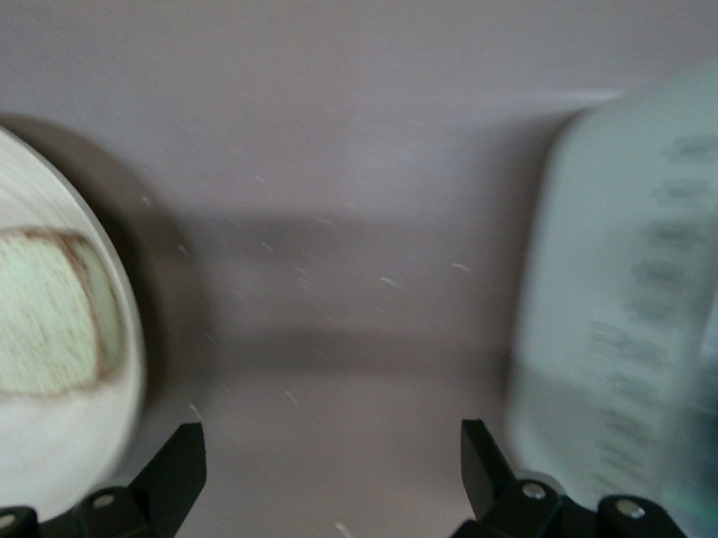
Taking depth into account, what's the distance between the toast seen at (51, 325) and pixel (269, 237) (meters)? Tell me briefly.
As the crow flies, the toast seen at (51, 325) to pixel (269, 237) is 0.163 m.
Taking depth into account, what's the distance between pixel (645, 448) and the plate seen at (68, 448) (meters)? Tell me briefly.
As the crow flies, pixel (645, 448) to the plate seen at (68, 448) is 0.354 m.
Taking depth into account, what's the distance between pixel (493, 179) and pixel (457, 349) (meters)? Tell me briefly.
As the crow flies, pixel (493, 179) to pixel (457, 349) is 0.115 m.
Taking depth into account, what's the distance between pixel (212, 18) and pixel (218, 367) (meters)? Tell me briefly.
As the crow flies, pixel (212, 18) to pixel (218, 367) is 0.233 m.
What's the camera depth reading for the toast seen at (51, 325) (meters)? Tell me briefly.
The distance between the lens and the toast seen at (51, 325) is 0.295 m.
